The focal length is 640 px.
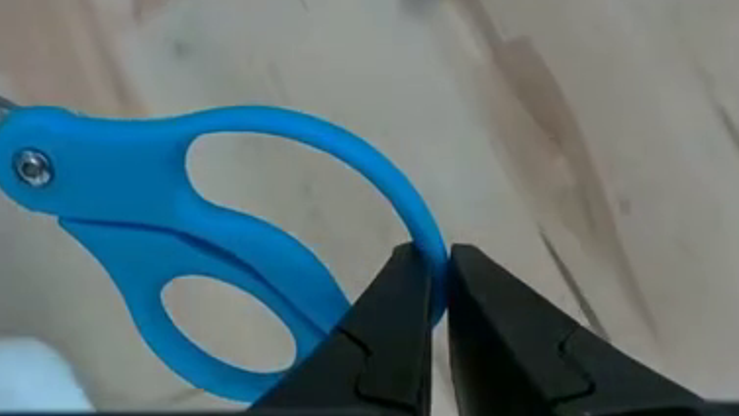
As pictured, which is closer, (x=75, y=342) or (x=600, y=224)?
(x=600, y=224)

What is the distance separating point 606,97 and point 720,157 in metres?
0.034

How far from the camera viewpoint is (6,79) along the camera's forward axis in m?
0.213

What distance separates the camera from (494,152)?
17.9 centimetres

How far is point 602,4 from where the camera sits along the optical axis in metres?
0.170

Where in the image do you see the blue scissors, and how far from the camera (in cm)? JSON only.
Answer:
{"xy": [187, 226], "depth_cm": 11.1}

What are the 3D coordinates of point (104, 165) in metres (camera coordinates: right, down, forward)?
(-0.043, -0.007, 0.106)

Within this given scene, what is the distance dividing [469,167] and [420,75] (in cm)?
3.0

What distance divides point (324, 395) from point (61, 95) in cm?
18.4

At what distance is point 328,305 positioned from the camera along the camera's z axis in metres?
0.116

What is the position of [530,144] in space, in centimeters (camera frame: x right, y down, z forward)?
(4.5, -1.8, 17.7)

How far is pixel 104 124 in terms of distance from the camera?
0.342 ft

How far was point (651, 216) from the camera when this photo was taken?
0.170 m

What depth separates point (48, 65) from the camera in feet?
0.686

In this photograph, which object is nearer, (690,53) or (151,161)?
(151,161)

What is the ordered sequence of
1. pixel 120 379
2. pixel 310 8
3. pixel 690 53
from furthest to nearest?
pixel 120 379
pixel 310 8
pixel 690 53

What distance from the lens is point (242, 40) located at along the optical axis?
194 millimetres

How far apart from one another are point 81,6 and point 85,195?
125mm
